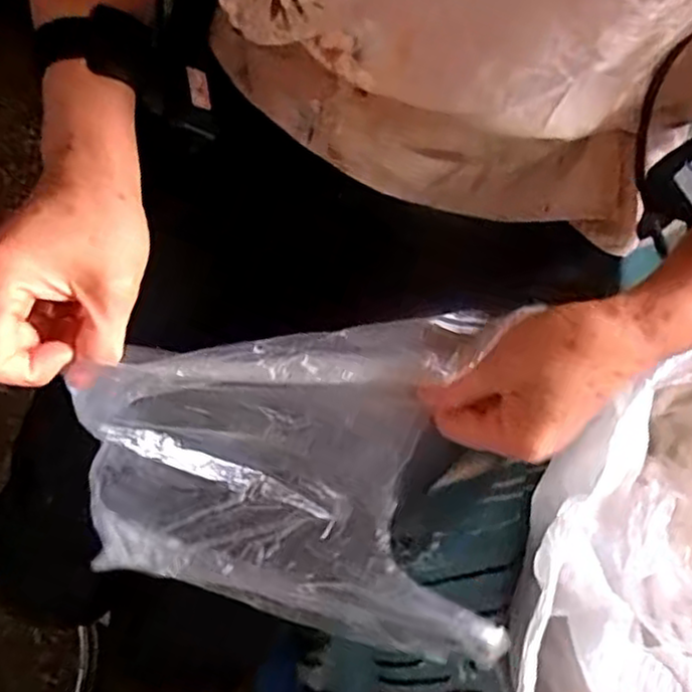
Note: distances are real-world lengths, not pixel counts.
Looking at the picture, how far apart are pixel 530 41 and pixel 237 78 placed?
0.196m

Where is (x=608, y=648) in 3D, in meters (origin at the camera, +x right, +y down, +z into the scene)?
(0.150, 0.174, 0.419)

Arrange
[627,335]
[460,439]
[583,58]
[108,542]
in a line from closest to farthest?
[583,58] → [627,335] → [460,439] → [108,542]

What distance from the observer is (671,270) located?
1.235ft

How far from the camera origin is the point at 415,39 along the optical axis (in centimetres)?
31.1

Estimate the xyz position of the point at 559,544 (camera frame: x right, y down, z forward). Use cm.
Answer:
(12.6, 11.7, 43.0)

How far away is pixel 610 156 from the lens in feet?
1.339

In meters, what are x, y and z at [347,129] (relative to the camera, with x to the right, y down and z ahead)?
(0.001, -0.122, 0.409)

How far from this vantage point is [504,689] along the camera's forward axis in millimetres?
508

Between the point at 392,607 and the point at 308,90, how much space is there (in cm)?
30.8

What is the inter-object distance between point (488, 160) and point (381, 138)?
0.197 feet

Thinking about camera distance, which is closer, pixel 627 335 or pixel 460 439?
pixel 627 335

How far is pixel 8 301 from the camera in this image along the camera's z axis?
33.6 centimetres

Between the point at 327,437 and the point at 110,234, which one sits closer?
the point at 110,234

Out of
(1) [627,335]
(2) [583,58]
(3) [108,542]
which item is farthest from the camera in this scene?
(3) [108,542]

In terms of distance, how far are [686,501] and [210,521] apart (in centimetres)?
30.2

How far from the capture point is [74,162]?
0.365 m

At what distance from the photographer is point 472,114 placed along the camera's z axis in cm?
34.3

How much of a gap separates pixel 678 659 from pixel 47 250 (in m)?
0.369

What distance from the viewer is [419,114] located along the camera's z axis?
15.25 inches

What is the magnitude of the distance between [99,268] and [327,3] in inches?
6.44

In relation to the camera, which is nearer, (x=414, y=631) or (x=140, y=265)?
(x=140, y=265)

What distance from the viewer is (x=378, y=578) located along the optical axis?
0.448 m
